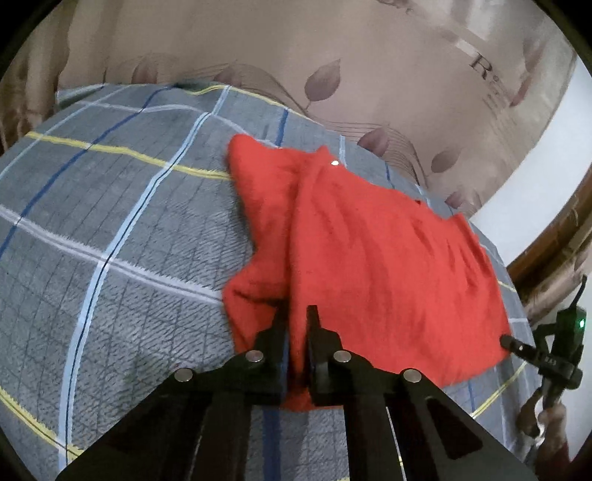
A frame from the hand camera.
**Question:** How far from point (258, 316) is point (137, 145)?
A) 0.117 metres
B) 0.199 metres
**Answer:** B) 0.199 metres

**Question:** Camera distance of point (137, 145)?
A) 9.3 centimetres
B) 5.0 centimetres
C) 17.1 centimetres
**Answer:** C) 17.1 centimetres

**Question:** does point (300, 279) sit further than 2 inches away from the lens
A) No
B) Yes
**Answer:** B) Yes

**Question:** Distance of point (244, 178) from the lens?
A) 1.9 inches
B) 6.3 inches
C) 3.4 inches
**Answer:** B) 6.3 inches

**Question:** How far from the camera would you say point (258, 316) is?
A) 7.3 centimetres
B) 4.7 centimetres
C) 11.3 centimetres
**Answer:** C) 11.3 centimetres

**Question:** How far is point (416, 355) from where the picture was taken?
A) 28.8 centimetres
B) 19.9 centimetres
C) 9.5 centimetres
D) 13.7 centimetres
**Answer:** D) 13.7 centimetres

